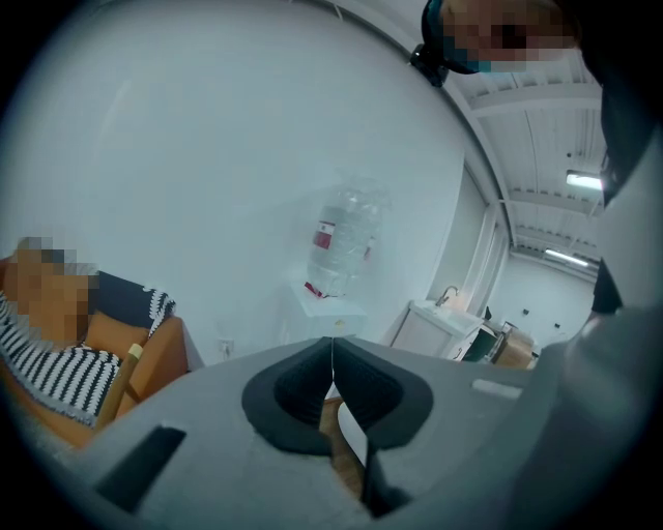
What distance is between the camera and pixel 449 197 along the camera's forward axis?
3.842 feet

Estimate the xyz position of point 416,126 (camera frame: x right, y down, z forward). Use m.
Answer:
(0.613, -0.988, 0.838)

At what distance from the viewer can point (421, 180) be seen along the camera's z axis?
0.971m

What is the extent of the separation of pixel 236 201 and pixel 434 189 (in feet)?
4.446

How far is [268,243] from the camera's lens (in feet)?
2.274

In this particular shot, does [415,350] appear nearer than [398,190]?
No

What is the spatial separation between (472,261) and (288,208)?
3.151m

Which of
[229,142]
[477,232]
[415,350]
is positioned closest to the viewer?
[229,142]

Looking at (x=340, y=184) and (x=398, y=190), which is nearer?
(x=340, y=184)

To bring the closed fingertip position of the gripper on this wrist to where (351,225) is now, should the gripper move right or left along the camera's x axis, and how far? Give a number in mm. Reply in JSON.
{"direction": "right", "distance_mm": 63}

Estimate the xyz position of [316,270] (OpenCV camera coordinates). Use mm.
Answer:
(-63, 32, 618)

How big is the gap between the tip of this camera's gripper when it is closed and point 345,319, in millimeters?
532

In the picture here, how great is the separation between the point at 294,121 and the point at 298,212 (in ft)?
1.465

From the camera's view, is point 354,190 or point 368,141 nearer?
point 354,190

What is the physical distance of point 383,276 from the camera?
1045 millimetres

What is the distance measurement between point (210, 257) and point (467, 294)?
3.452 m

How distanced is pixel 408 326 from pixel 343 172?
131.8cm

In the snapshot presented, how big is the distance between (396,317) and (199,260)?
1418 mm

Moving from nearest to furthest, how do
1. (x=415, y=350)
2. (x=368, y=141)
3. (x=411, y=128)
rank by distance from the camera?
(x=368, y=141), (x=411, y=128), (x=415, y=350)

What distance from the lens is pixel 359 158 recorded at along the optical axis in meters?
0.750

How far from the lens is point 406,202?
3.154 ft

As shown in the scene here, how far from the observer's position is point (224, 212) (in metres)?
0.579

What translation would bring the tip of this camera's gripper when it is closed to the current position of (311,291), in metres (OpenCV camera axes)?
(-0.101, 0.074, 0.574)

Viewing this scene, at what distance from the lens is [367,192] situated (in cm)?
57.7

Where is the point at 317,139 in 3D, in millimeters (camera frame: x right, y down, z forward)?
(-72, -597, 639)

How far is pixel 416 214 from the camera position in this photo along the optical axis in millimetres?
1032

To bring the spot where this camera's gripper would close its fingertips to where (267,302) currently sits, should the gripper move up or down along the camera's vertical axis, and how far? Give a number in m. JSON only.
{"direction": "down", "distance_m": 0.154}
